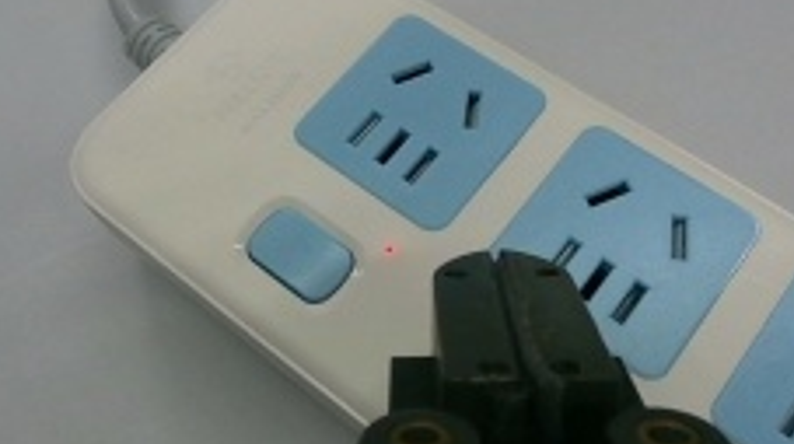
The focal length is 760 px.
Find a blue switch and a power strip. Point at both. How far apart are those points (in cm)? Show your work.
Blue switch: pixel (295, 253), depth ≈ 12.7 cm
Power strip: pixel (337, 148), depth ≈ 13.4 cm
Difference across the image ≈ 2.0 cm
Depth difference = 13.4 - 12.7 = 0.7 cm
Distance = sqrt(difference across the image^2 + depth difference^2) = sqrt(2.0^2 + 0.7^2) = 2.1 cm
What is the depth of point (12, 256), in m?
0.163
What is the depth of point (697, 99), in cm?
16.8
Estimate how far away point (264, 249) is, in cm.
12.8
